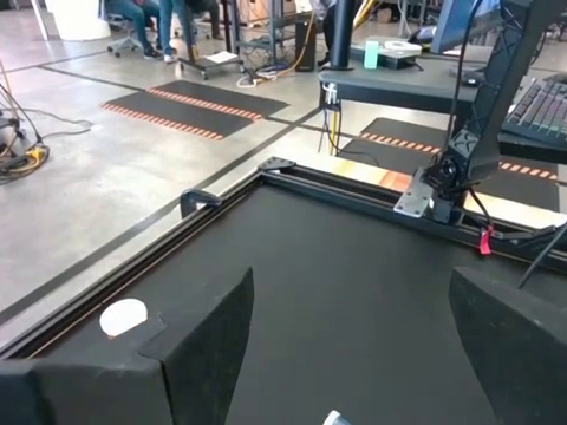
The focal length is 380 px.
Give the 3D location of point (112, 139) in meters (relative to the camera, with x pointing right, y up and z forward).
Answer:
(-1.248, 0.534, 2.936)

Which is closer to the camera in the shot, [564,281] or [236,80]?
[564,281]

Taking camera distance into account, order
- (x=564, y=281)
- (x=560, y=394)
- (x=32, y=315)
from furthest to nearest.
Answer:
(x=32, y=315)
(x=564, y=281)
(x=560, y=394)

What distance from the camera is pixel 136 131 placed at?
120.19 inches

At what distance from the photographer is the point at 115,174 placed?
2518mm

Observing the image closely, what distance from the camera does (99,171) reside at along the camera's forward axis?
2551 millimetres

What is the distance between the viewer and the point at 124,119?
10.681 feet

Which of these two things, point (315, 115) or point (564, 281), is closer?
point (564, 281)

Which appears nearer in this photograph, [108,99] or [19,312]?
[19,312]

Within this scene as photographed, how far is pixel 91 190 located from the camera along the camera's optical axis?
236.3cm

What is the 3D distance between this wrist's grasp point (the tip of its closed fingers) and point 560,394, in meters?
0.056

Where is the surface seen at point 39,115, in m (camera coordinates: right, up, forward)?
(-2.018, 0.810, 3.362)

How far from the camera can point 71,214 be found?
217.1cm

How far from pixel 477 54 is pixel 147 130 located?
259.3 cm

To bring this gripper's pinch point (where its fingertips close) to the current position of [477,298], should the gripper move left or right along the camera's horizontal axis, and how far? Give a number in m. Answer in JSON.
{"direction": "right", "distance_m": 0.026}

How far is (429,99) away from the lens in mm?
858

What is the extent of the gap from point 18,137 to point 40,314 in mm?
1784

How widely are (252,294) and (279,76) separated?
4443 millimetres

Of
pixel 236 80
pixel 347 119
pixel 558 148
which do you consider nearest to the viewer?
pixel 558 148

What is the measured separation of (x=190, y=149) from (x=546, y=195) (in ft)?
7.768

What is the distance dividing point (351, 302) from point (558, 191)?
2.371 metres

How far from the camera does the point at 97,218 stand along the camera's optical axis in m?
2.122

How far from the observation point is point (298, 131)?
3.032 m

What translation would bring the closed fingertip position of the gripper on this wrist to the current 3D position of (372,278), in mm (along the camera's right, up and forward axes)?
(110, -76, 440)

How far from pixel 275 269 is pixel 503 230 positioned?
383mm

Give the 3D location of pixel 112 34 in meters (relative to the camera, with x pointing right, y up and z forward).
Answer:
(-2.370, 2.486, 5.568)

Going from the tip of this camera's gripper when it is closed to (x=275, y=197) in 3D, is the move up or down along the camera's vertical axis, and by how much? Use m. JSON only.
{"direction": "up", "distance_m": 0.048}
